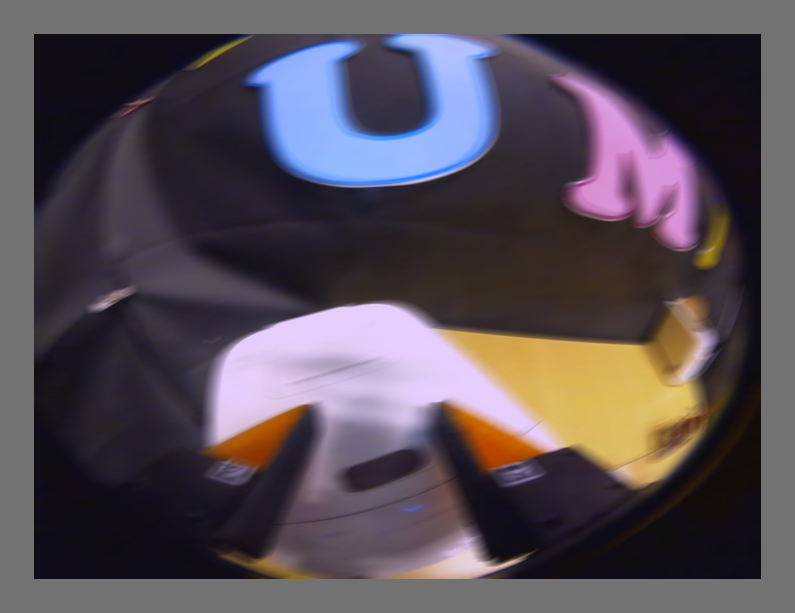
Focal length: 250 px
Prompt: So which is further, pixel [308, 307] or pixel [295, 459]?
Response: Pixel [308, 307].

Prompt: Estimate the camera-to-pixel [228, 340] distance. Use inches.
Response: Approx. 21 in.

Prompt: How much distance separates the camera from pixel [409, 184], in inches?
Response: Approx. 11 in.

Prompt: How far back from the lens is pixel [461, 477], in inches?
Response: Approx. 3 in.

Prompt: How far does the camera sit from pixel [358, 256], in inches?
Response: Approx. 15 in.

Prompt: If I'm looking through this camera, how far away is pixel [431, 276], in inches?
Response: Approx. 15 in.

